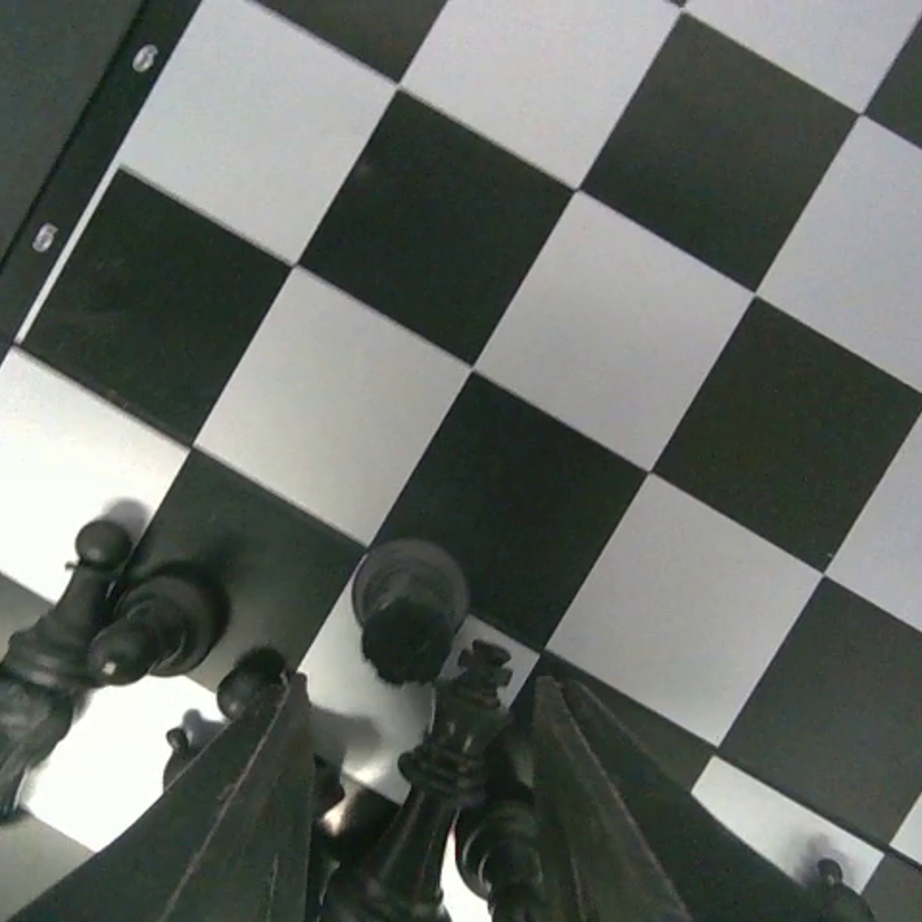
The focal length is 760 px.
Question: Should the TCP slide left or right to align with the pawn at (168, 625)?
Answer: It's left for the pawn at (168, 625).

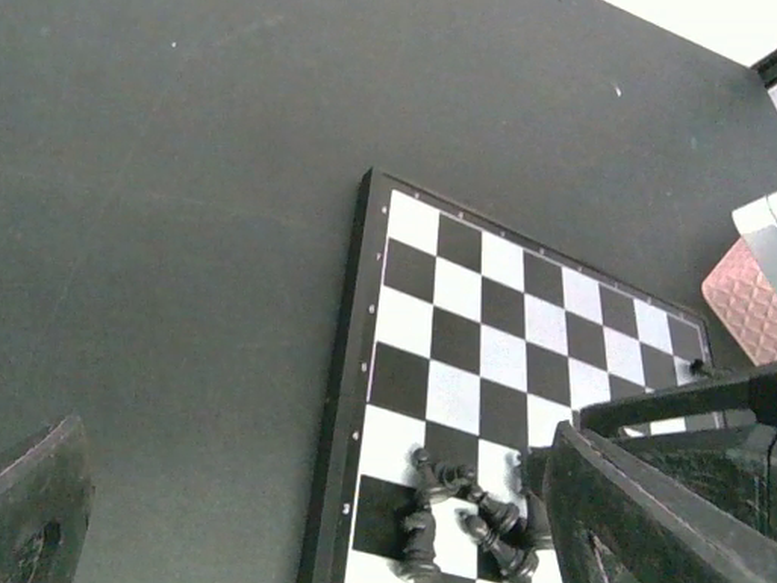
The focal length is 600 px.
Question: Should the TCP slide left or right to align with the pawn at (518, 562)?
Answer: It's right for the pawn at (518, 562).

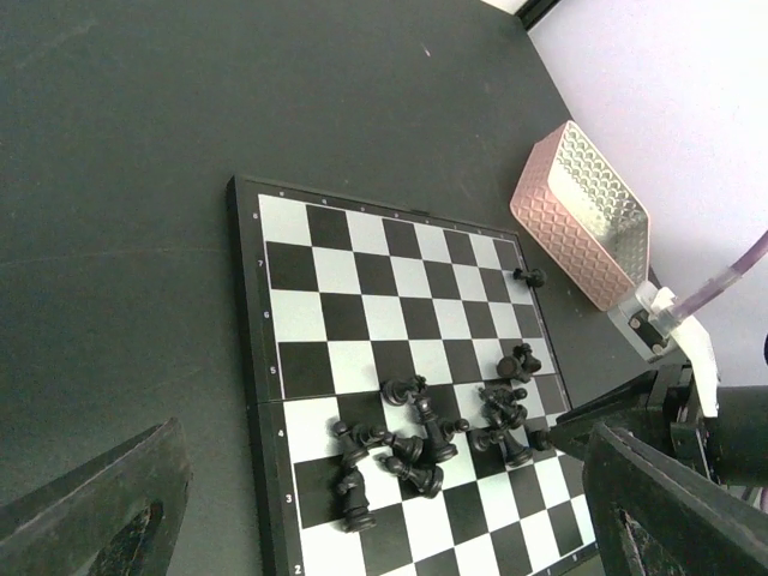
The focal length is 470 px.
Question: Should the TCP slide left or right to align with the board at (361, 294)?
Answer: It's left for the board at (361, 294).

